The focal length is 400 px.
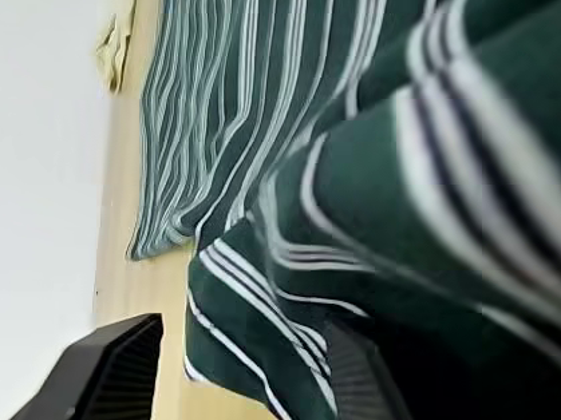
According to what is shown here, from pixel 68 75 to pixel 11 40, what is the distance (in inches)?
3.32

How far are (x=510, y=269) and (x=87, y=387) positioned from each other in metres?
0.070

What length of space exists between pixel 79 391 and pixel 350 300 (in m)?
0.059

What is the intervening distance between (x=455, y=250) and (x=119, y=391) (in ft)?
0.209

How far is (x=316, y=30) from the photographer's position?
147 millimetres

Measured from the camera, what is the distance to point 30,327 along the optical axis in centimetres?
53.3

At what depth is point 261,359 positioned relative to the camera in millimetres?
131

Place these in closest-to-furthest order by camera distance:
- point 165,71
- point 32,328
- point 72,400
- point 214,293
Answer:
point 72,400
point 214,293
point 165,71
point 32,328

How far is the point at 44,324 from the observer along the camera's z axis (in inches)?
21.46

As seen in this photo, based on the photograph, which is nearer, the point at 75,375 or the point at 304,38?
the point at 75,375

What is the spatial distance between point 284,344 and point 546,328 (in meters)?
0.068

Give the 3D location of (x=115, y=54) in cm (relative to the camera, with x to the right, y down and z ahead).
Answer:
(-23.5, -21.9, 59.4)

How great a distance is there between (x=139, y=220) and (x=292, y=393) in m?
0.308

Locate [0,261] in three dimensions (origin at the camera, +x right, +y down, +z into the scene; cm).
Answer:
(-39.6, 7.0, 52.9)

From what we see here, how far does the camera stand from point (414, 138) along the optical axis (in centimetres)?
7.7

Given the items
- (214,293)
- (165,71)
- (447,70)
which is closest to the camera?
(447,70)

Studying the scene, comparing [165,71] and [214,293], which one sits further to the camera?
[165,71]

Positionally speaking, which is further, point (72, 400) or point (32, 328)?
point (32, 328)

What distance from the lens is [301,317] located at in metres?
0.108

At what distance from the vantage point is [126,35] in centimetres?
56.7

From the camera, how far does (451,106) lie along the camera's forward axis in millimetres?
73

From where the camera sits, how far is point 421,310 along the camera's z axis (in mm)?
80

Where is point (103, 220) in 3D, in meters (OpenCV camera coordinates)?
(-0.268, 0.014, 0.593)
